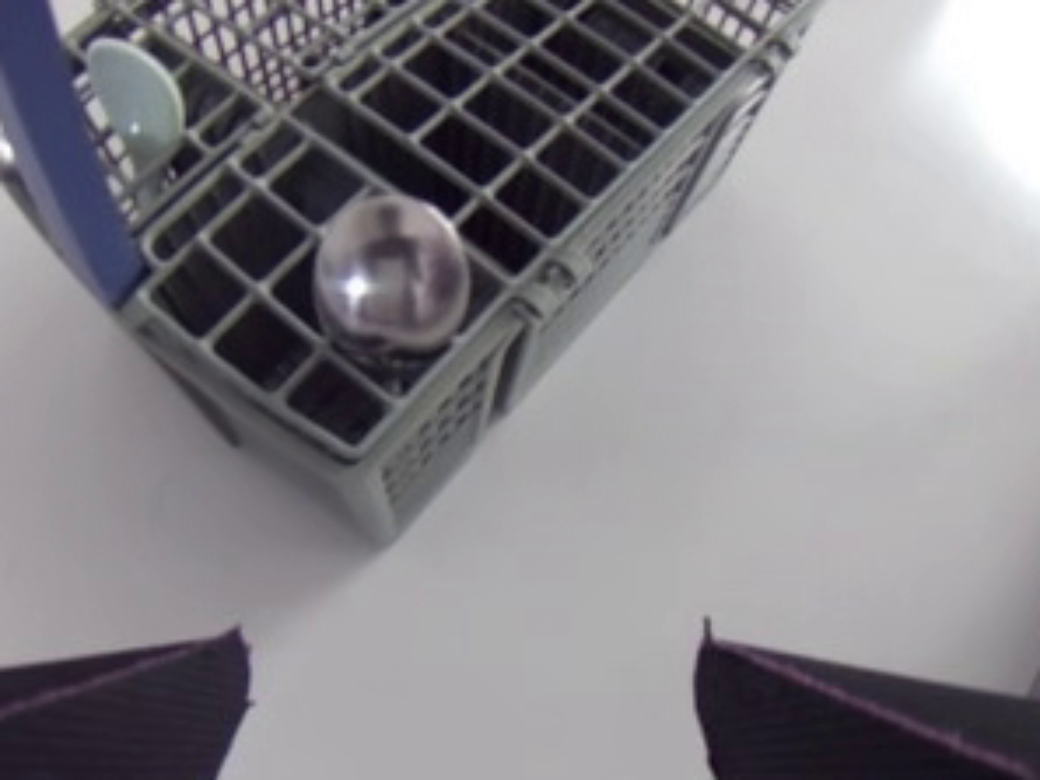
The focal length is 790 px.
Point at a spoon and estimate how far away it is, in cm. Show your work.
Location: (390, 271)
Edge pixels: (392, 197), (392, 358)
Span in the image = 358 - 197 = 161 px
Real span ~ 3.0 cm
Depth = focal length * real span / span in the image = 790 * 3.0 / 161 = 14.7 cm
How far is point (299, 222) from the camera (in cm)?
15.9
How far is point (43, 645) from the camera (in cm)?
24.4
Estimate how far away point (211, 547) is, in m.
0.26
